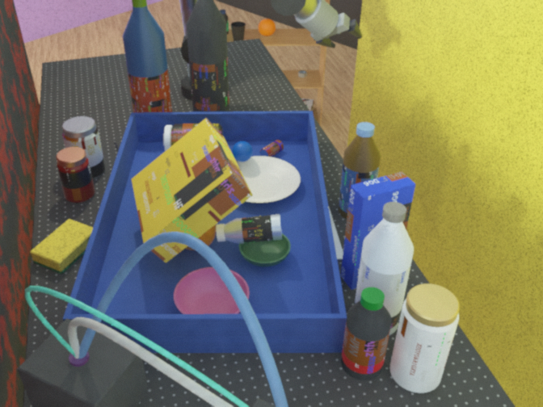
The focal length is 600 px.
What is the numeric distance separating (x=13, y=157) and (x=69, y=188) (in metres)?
0.182

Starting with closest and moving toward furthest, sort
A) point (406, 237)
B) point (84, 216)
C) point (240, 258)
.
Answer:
point (406, 237), point (240, 258), point (84, 216)

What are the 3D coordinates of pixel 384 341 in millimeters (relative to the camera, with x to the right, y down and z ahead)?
(151, 186, 810)

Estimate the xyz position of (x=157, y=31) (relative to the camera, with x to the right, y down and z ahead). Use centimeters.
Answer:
(-23.7, -36.0, 123.5)

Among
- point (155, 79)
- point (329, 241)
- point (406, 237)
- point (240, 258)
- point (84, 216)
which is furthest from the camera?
point (155, 79)

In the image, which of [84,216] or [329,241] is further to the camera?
[84,216]

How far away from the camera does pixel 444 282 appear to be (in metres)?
1.659

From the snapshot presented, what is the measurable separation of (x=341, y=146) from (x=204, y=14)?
5.552 feet

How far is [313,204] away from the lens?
116.8 centimetres

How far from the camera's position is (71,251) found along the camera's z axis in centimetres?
101.4

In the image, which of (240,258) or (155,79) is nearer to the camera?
(240,258)

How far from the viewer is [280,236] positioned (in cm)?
101.1

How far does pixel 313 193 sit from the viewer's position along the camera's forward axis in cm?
119.7

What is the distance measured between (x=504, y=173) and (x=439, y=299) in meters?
0.649

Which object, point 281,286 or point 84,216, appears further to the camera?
point 84,216

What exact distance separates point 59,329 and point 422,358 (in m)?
0.484

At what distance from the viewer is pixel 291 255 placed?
1050 mm

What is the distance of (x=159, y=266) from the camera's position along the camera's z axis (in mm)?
1024

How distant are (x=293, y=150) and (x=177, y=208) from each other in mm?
458

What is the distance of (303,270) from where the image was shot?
40.22 inches

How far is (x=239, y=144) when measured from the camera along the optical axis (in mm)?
1223

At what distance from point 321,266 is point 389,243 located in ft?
0.769

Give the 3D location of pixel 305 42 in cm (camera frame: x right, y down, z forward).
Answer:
(15.8, -74.6, 277.6)
